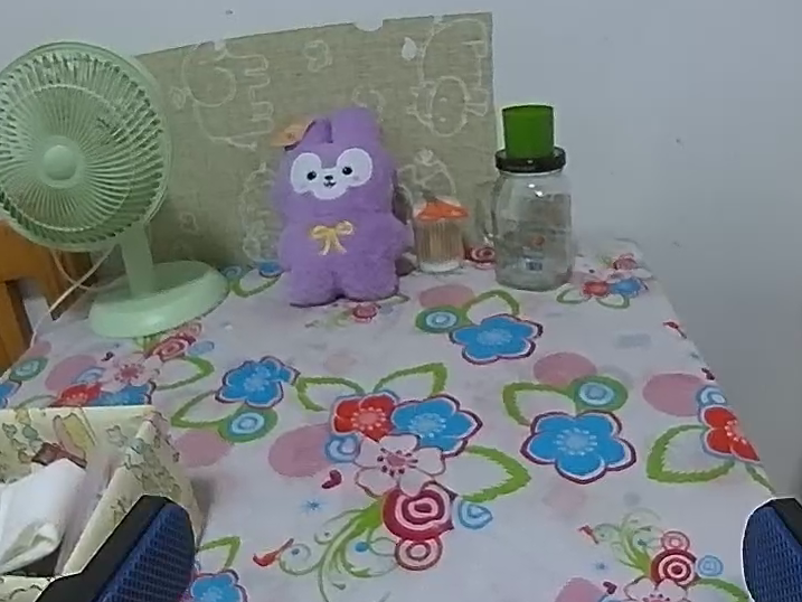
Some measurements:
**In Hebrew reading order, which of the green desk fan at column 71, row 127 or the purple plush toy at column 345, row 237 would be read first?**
The purple plush toy.

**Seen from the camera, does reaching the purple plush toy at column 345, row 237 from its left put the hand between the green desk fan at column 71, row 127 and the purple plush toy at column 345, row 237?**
Yes.

